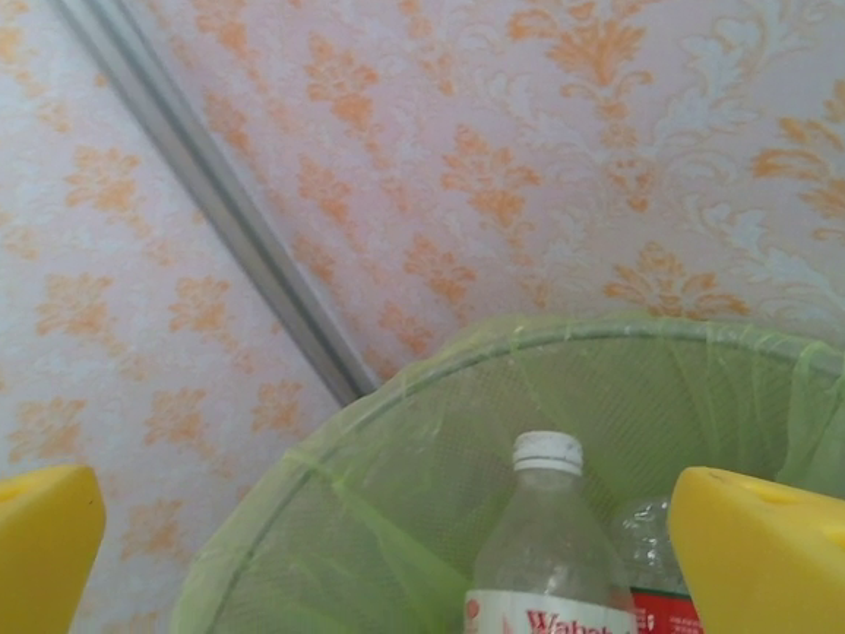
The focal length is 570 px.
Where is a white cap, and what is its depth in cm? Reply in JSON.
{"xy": [540, 450], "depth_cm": 26.5}
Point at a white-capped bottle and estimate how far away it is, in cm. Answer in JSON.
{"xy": [548, 576], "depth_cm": 22.5}
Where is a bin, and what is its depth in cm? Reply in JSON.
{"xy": [357, 538], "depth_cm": 26.2}
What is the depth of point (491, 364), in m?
0.27
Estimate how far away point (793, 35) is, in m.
0.15
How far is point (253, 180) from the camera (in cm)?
43.7
